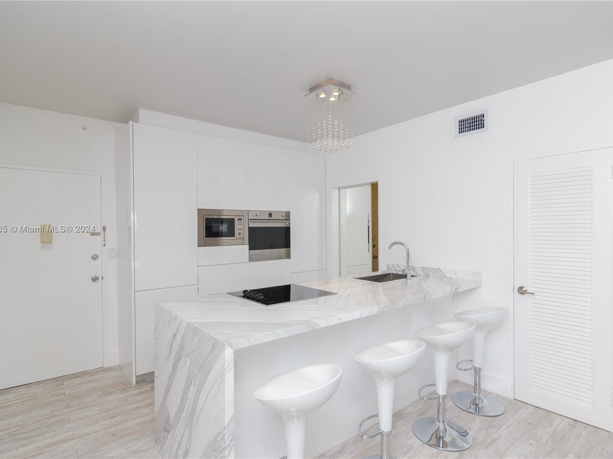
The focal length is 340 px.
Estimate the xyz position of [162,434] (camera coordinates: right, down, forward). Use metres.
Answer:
(-0.93, 1.33, 2.17)

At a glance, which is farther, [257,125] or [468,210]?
[257,125]

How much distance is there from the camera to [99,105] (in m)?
3.12

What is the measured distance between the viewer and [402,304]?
7.19 ft

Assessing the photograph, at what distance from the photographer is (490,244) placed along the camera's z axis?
307cm

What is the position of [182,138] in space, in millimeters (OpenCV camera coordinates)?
(-1243, -914, 3349)

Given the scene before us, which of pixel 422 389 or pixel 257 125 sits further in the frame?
pixel 257 125

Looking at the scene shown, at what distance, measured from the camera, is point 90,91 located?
9.22 feet

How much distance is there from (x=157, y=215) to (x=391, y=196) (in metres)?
2.51

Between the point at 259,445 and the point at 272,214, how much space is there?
8.54 ft

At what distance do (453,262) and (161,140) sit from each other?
10.1 feet

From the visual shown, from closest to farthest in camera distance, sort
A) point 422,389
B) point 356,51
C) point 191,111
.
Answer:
point 356,51 → point 422,389 → point 191,111

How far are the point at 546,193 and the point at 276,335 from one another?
2.50m

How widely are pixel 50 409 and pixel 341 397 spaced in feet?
7.87

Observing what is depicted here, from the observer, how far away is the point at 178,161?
3.32 m

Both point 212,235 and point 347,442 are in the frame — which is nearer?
point 347,442

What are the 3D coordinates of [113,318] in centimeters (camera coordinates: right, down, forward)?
(-212, 98, 366)

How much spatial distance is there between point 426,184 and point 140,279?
2988mm

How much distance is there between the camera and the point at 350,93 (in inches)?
110

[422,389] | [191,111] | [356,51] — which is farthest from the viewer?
[191,111]

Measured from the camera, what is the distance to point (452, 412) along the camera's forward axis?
2.68 m

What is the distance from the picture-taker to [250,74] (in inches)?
99.8

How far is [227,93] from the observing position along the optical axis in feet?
9.49
